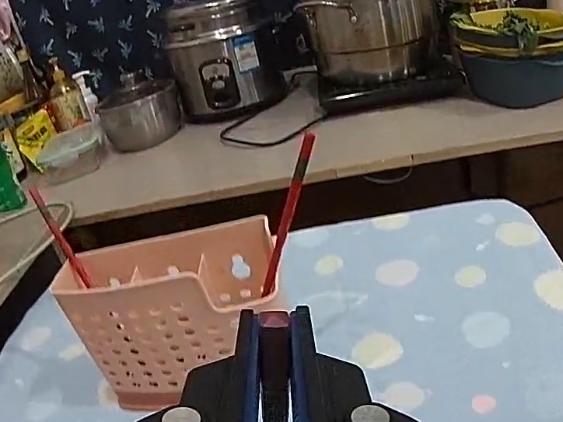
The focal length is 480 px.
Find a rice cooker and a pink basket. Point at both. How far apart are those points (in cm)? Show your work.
Rice cooker: at (218, 40), depth ≈ 92.6 cm
Pink basket: at (166, 300), depth ≈ 35.1 cm
Offset in the image plane ≈ 40.5 cm
Depth offset = 92.6 - 35.1 = 57.5 cm
Straight-line distance = sqrt(offset in the image plane^2 + depth offset^2) = sqrt(40.5^2 + 57.5^2) = 70.3 cm
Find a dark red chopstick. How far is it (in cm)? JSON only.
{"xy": [309, 138], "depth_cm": 36.3}
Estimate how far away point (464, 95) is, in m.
0.856
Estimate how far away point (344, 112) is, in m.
0.899
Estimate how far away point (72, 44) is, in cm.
123.9
